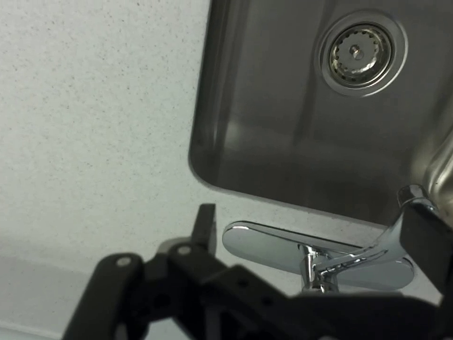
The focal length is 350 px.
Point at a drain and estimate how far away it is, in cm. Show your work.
Pixel: (364, 46)
Endpoints: (333, 24), (391, 81)
Apparent size = √((391 - 333)² + (81 - 24)²) = 81 px
Real size ≈ 11.5 cm
Depth = focal length · real size / apparent size = 350 · 11.5 / 81 = 49.7 cm
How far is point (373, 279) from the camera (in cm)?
46.5
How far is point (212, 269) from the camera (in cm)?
10.3
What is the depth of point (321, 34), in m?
0.471
